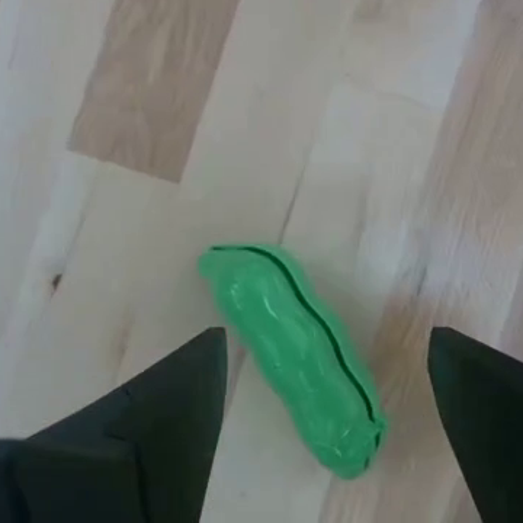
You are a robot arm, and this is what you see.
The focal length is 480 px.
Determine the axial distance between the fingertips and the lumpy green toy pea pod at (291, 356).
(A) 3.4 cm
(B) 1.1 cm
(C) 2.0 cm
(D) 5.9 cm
(A) 3.4 cm
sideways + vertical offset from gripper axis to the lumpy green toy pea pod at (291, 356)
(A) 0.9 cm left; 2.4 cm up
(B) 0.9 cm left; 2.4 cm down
(B) 0.9 cm left; 2.4 cm down
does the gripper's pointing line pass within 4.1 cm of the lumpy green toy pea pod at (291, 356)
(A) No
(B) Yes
(B) Yes
